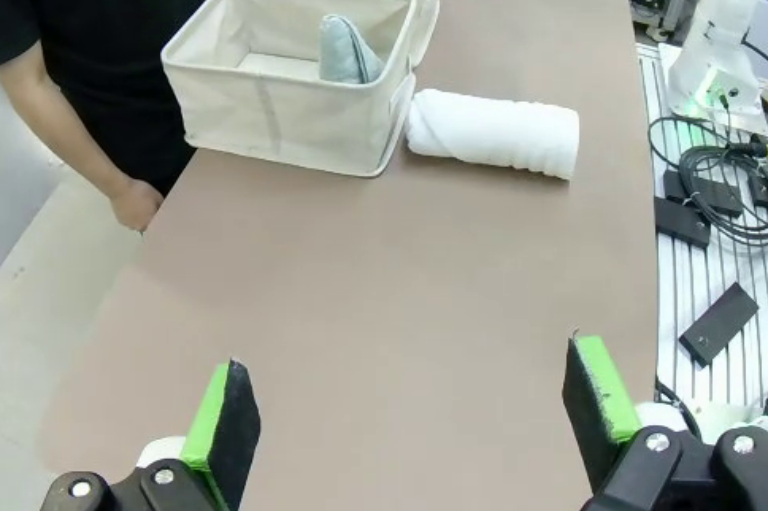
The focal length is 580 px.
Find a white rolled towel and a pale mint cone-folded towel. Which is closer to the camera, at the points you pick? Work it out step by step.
White rolled towel: pixel (494, 130), depth ≈ 65.9 cm
Pale mint cone-folded towel: pixel (348, 51), depth ≈ 59.9 cm
Comparison: 59.9 < 65.9
Closer: pale mint cone-folded towel
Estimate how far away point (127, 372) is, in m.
0.547
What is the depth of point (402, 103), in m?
0.740
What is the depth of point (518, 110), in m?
0.670
